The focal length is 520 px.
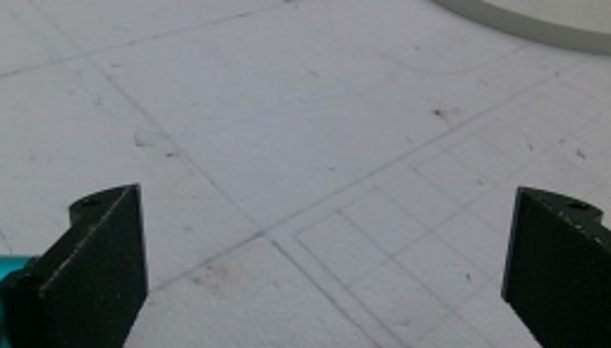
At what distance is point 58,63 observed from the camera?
0.706ft

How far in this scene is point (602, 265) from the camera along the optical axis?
7.9 centimetres

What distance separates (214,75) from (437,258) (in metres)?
0.12

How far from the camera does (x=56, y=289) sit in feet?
0.22

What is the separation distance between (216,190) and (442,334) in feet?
0.27

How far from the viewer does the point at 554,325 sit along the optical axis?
90mm

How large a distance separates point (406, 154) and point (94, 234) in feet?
0.47

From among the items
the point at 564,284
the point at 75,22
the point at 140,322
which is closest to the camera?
the point at 564,284

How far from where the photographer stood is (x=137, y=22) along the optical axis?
0.830 ft

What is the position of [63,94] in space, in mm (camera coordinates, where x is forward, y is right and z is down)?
(199, -95, -31)

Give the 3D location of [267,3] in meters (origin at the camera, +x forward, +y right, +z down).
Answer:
(0.289, -0.022, -0.093)

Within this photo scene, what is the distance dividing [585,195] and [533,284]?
118 millimetres

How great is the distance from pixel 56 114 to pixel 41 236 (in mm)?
62

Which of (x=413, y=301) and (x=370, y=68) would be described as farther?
(x=370, y=68)

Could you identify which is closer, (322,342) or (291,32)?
(322,342)

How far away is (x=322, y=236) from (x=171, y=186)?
0.171ft

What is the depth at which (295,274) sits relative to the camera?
5.87 inches

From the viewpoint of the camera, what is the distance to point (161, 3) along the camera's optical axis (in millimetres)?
272

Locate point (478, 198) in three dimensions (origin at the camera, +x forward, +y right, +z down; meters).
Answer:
(0.187, 0.061, 0.009)

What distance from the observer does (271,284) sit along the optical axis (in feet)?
0.48

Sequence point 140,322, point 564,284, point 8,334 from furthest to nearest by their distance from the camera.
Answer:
point 140,322 > point 564,284 > point 8,334

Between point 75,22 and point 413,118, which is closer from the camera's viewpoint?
point 413,118

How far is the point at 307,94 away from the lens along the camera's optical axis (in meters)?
0.22
